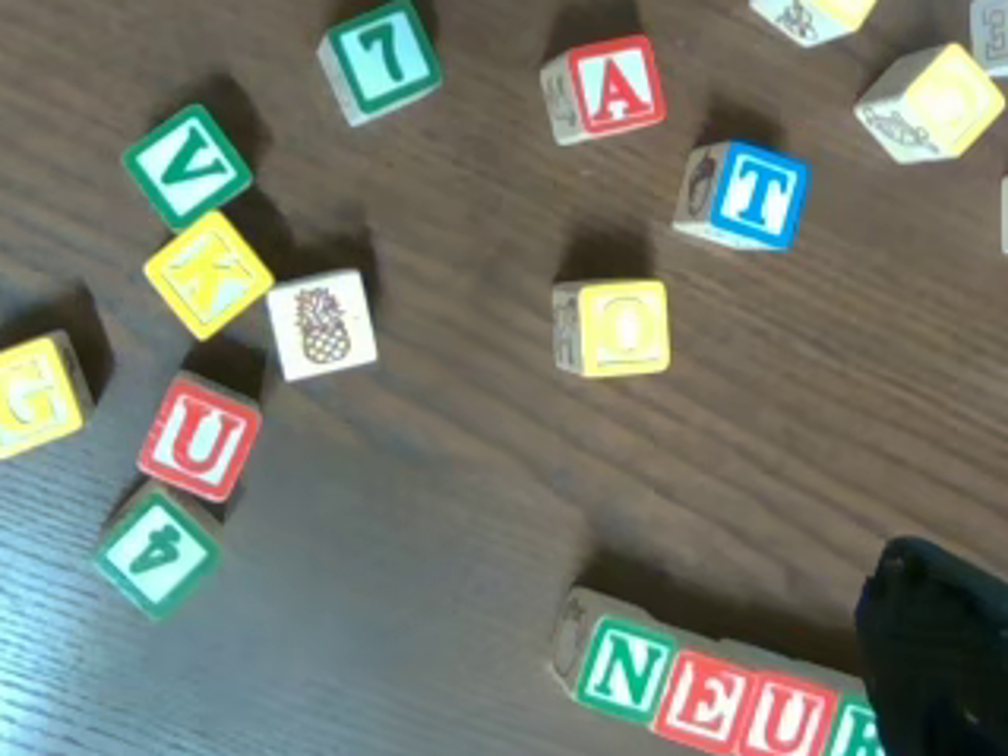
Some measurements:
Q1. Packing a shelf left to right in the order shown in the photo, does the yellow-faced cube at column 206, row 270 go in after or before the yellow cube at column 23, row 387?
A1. after

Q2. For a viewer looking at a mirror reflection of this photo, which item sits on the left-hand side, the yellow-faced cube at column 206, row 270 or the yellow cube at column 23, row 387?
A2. the yellow-faced cube

